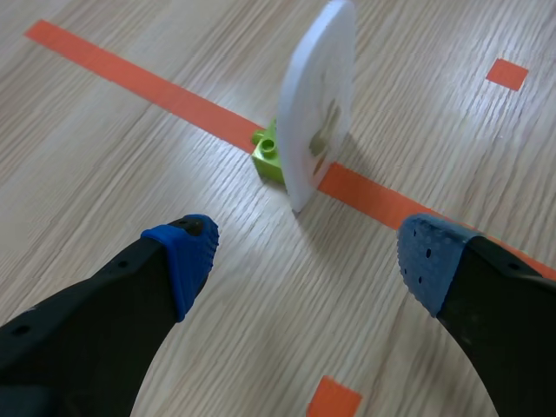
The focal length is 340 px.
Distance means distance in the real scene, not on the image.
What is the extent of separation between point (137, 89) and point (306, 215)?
14.2 centimetres

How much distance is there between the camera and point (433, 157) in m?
0.186

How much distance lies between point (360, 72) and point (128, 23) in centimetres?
17.0

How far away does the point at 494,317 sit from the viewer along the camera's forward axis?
3.27 inches

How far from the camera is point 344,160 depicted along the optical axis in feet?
0.628

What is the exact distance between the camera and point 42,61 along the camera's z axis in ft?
0.792

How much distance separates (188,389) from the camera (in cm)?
16.5

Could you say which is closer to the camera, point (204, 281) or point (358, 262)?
point (204, 281)

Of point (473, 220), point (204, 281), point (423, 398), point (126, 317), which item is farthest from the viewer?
point (473, 220)

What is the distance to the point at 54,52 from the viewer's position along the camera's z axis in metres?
0.243

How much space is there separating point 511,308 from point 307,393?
0.359 ft

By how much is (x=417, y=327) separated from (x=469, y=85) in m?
0.141

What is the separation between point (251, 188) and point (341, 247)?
0.195 ft

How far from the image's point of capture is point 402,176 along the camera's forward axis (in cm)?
18.5

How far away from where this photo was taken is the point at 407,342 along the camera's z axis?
0.524 feet

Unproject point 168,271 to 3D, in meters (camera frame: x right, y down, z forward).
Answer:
(-0.034, 0.017, 0.102)

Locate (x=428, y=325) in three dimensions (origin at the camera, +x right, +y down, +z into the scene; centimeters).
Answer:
(7.0, 5.2, 16.1)

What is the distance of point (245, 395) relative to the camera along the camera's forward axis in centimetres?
16.1

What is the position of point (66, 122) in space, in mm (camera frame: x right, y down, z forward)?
(-141, -61, 222)

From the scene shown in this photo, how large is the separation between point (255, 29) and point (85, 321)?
216 mm

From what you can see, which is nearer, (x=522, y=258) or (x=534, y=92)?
(x=522, y=258)

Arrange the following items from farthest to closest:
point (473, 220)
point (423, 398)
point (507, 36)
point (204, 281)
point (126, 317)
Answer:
point (507, 36) → point (473, 220) → point (423, 398) → point (204, 281) → point (126, 317)
